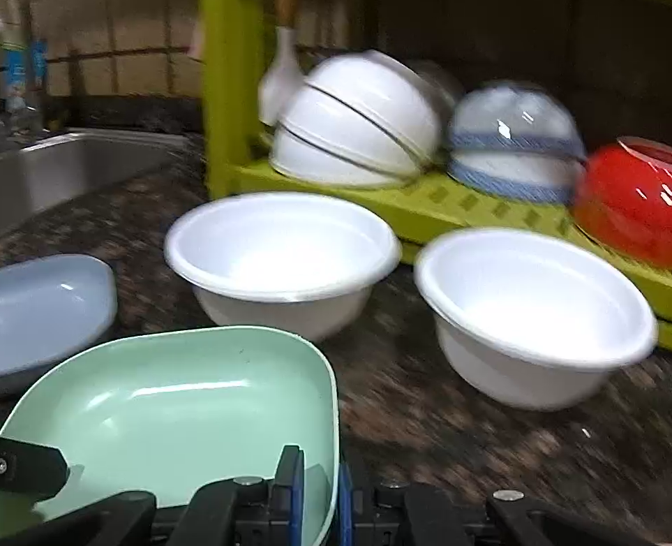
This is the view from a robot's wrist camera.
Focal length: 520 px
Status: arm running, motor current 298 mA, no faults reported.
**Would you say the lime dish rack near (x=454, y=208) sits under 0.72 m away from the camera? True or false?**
True.

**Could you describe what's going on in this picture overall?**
A gripper is at the bottom of the view, with a pale green dish at its jaws, above a dark speckled kitchen counter. Two white bowls and a greyish-blue dish sit on the counter. Behind them, a yellow-green rack holds more bowls, and part of a metal sink shows at the left.

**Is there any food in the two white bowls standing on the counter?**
No, they're empty.

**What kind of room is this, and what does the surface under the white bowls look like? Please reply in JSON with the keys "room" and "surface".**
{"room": "kitchen", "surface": "dark speckled stone-like counter"}

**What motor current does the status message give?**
298 mA

